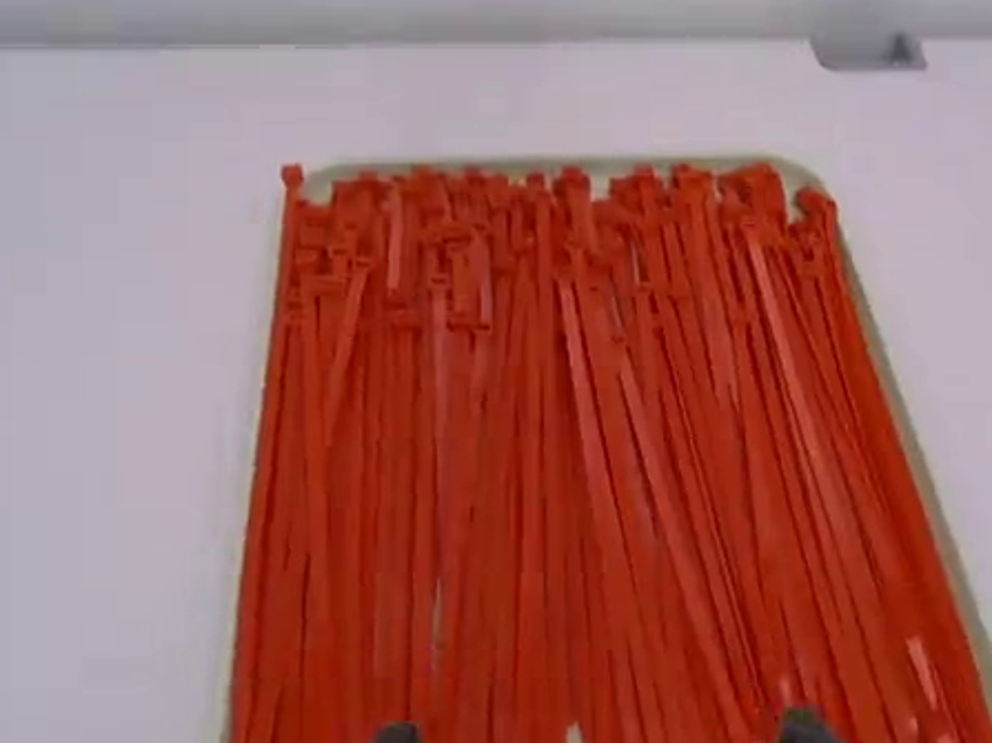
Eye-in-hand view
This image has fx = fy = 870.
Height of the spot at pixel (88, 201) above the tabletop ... 0.0 cm.
